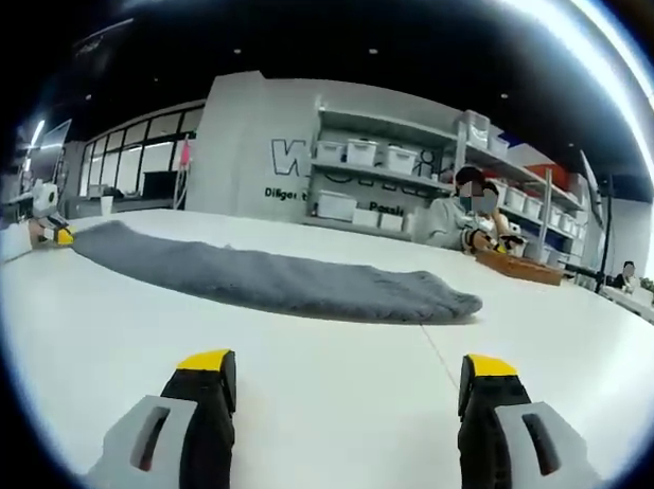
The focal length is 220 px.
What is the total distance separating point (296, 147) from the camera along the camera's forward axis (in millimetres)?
2586

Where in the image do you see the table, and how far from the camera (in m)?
(339, 382), 0.129 m

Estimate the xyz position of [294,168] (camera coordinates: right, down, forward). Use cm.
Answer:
(-40.9, -93.0, 263.2)

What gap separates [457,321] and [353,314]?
137 mm

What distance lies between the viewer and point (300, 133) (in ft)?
8.382

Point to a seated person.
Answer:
(456,225)

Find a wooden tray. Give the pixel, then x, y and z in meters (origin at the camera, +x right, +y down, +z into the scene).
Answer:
[519,269], at (0.633, 0.075, 0.534)

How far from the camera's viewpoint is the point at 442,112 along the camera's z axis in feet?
7.900

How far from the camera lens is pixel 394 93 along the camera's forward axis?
94.77 inches

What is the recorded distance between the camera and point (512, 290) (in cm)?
39.4

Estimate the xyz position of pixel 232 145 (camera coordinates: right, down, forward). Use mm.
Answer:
(-1220, -1275, 2503)

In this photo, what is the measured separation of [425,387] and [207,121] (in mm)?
3354

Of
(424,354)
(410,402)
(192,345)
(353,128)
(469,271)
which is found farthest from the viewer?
(353,128)

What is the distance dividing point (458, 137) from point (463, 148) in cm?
13.5

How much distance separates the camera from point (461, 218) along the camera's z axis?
3.890ft

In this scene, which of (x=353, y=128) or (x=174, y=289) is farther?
(x=353, y=128)

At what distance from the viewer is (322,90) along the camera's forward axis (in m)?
2.449

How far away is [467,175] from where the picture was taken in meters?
1.199

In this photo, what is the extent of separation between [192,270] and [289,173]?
101.88 inches

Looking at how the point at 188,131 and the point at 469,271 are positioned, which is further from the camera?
the point at 188,131
